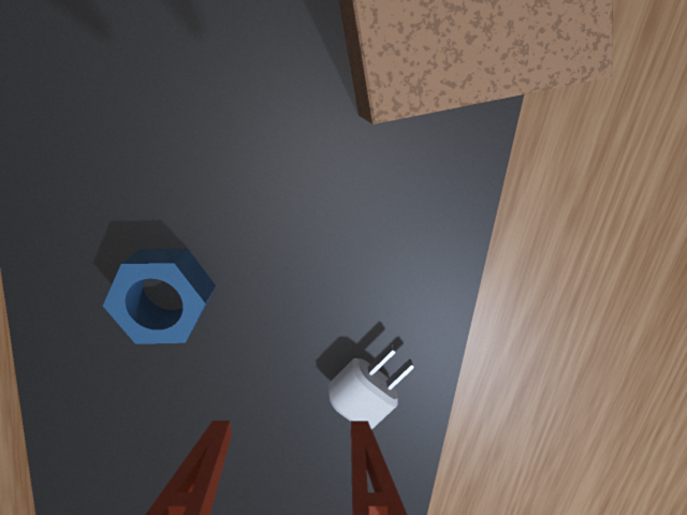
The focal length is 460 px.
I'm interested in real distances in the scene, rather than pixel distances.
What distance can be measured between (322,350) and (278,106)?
0.393 feet

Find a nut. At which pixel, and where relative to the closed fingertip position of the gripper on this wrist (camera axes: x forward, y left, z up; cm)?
(144, 311), offset (11.0, 8.1, 1.3)

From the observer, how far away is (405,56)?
0.420ft

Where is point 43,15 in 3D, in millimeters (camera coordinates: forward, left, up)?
(179, 118, 95)

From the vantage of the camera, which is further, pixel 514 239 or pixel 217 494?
pixel 217 494

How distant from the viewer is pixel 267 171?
20.2 centimetres

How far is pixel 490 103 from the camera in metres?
0.196

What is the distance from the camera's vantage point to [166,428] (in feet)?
0.808

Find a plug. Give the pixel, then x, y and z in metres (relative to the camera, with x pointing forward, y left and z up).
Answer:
[366,388], at (0.215, -0.011, -0.062)

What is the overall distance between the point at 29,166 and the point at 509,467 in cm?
29.0

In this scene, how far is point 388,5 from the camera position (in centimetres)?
12.4

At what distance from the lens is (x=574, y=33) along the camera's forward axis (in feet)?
0.418

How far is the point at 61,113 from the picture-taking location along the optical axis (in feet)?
0.627

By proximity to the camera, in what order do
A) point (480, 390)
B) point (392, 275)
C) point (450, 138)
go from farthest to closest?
point (480, 390), point (392, 275), point (450, 138)

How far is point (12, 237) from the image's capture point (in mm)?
208

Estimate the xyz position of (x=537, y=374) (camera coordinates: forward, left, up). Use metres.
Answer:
(0.243, -0.103, -0.063)

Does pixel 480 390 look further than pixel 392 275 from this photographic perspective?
Yes

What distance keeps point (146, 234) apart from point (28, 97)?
7.2cm

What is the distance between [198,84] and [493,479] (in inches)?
10.29
